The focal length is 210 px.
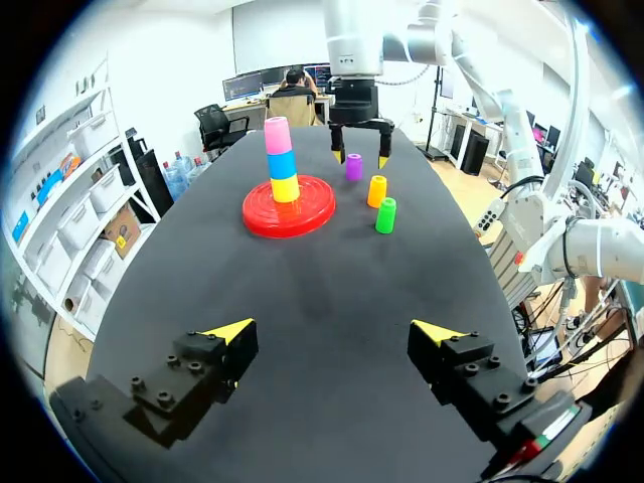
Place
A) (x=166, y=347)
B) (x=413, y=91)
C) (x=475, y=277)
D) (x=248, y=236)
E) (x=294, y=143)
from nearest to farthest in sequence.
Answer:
(x=166, y=347) < (x=475, y=277) < (x=248, y=236) < (x=294, y=143) < (x=413, y=91)

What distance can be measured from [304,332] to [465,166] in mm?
3052

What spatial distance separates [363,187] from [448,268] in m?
0.243

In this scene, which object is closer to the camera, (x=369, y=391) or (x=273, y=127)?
(x=369, y=391)

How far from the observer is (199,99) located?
209.0 cm

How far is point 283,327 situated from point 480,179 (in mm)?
3142

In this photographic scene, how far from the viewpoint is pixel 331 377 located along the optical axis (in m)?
0.184

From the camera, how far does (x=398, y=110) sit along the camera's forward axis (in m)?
2.784

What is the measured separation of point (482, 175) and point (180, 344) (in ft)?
11.330

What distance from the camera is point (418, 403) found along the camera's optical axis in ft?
0.516

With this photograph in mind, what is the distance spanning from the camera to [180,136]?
6.597 ft

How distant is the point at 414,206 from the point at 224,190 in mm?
425

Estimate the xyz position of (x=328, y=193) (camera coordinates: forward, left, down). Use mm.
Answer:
(378, 6, -95)

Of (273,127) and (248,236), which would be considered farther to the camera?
(248,236)

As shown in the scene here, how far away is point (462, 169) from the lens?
2429 millimetres

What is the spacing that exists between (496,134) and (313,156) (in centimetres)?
382.8

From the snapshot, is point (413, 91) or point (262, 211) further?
point (413, 91)

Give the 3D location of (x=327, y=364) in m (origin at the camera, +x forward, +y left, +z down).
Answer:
(0.195, 0.005, 0.123)

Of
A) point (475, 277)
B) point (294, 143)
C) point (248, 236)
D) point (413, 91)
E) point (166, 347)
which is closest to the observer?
point (166, 347)

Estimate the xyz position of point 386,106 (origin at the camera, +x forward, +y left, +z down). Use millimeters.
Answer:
(2745, -868, -2212)

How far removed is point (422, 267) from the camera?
0.928 feet

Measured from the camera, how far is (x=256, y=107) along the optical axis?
7.396 feet

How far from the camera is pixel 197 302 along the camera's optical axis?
0.242 meters
